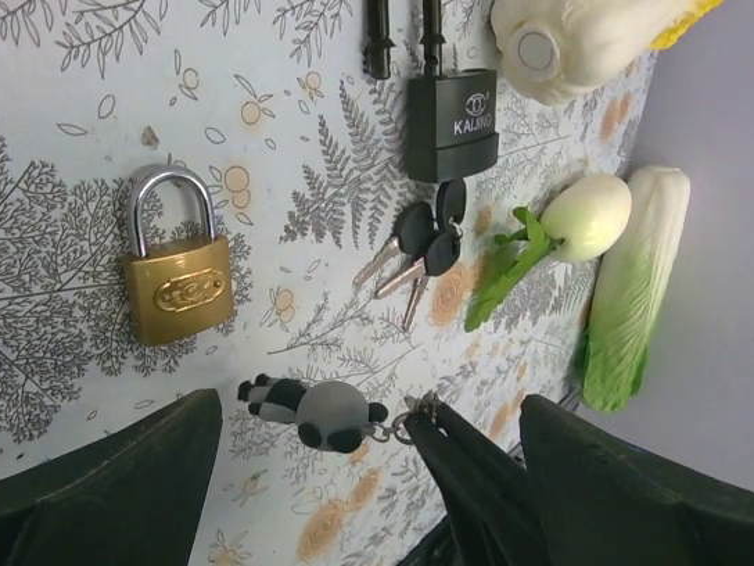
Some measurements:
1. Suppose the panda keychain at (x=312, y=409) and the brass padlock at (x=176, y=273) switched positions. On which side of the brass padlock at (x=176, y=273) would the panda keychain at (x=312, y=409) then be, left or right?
Left
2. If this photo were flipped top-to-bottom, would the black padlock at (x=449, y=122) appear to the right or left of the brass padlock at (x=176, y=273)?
Right
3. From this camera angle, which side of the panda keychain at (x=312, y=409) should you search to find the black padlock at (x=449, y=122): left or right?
Right
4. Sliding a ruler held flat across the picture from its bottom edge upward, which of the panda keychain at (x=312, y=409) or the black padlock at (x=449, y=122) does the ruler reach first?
The panda keychain
